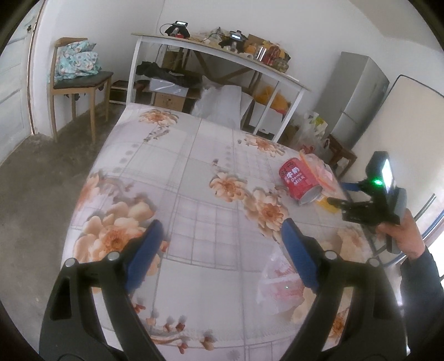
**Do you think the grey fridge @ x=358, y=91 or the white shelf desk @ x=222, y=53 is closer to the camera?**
The white shelf desk.

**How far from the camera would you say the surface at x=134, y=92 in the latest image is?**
133.4cm.

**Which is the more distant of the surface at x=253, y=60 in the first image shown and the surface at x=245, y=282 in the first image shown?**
The surface at x=253, y=60 in the first image shown.

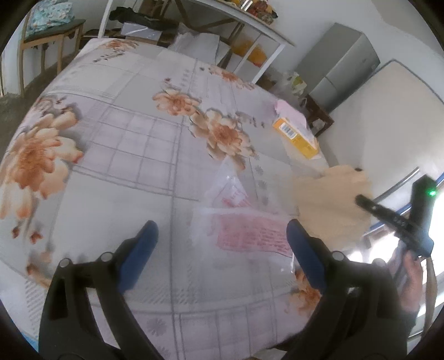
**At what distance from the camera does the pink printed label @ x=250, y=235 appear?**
16.3cm.

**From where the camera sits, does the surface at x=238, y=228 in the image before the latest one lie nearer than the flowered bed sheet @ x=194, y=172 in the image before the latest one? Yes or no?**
Yes.

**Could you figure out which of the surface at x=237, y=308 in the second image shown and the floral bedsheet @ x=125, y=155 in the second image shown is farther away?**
The floral bedsheet @ x=125, y=155 in the second image shown.

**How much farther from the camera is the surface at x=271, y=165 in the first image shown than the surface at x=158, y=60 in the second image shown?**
14.6cm.

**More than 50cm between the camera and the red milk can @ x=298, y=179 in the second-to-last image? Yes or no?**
No.

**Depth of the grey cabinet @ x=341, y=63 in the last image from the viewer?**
141.7cm.

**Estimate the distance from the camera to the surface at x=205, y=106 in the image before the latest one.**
135.3cm.

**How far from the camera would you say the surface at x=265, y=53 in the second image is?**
190.4cm.

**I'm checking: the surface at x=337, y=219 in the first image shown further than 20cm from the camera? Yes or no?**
Yes.

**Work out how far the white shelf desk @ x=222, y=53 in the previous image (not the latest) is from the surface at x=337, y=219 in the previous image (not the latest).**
100.1cm.

